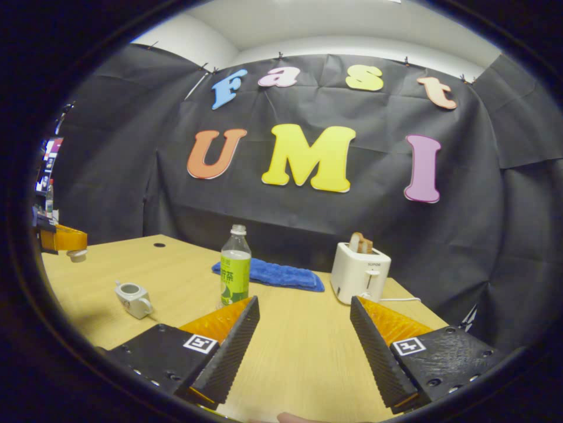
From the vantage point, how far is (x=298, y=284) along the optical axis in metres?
0.529

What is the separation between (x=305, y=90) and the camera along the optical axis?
76.3 cm

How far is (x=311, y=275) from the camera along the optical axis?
59.0 cm

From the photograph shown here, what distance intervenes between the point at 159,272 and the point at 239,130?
0.789 m

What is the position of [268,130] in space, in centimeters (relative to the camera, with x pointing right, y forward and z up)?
(-7.3, 80.0, 42.6)

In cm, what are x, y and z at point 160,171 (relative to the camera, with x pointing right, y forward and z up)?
(-76.8, 97.2, 28.1)

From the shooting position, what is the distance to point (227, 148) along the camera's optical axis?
0.862 metres

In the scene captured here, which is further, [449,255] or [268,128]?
[268,128]

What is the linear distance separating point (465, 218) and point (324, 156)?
634 mm

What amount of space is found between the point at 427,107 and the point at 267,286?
3.457 feet

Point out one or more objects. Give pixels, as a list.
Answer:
- lidless teapot [132,299]
- tiny teapot lid [77,255]

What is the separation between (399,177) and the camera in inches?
22.39

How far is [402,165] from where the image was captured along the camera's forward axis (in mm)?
565

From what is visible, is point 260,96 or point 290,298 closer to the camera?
point 290,298

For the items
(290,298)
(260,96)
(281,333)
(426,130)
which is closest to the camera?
(281,333)

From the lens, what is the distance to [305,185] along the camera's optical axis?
0.710m

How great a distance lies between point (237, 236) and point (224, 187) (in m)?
0.530

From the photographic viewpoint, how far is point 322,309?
404mm
